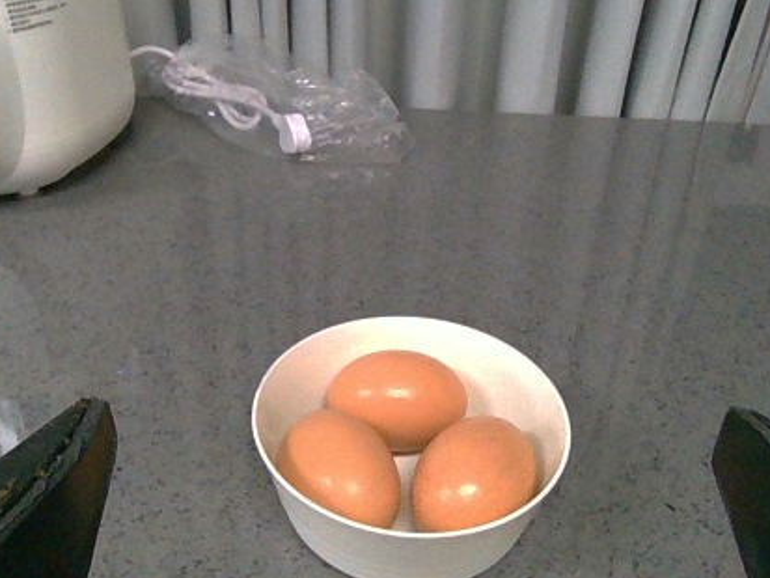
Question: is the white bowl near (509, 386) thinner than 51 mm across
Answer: No.

